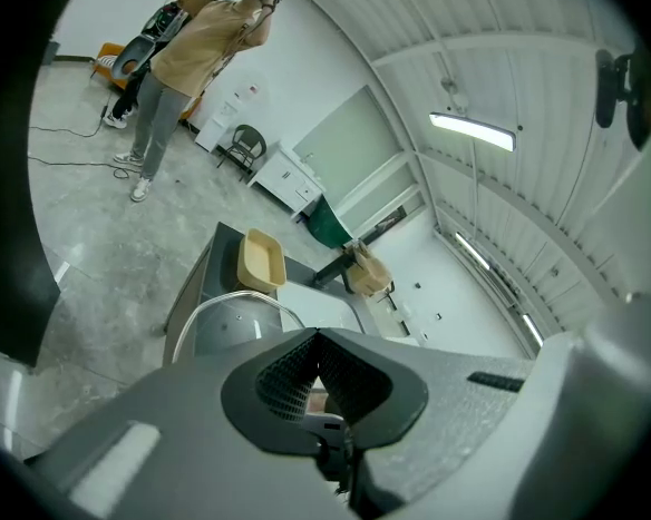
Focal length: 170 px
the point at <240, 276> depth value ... 13 in
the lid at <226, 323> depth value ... 10 in
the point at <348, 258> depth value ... 23 in
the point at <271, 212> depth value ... 95 in
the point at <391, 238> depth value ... 180 in
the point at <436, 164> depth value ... 109 in
